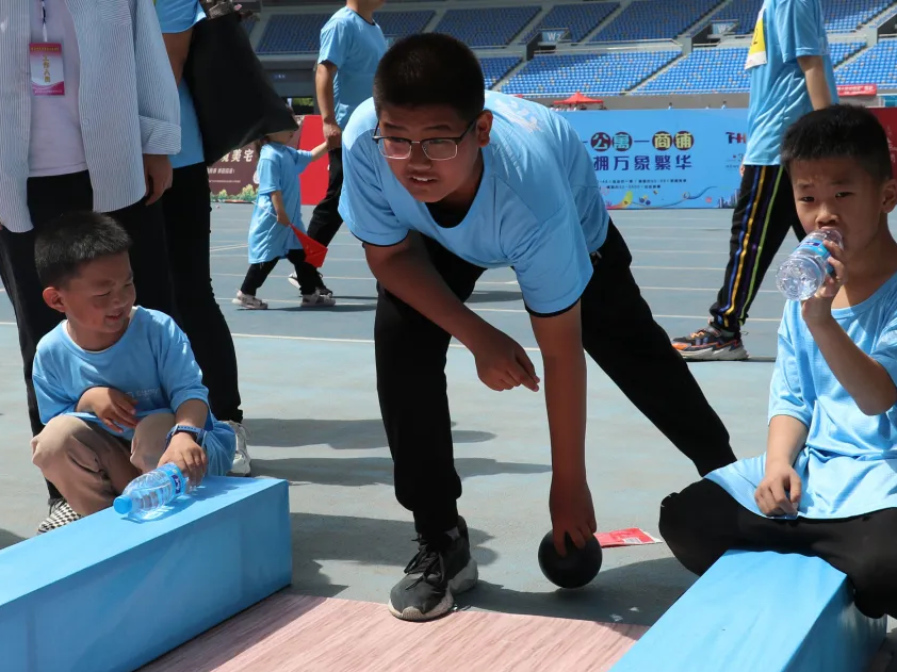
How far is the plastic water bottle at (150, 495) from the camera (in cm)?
266.4
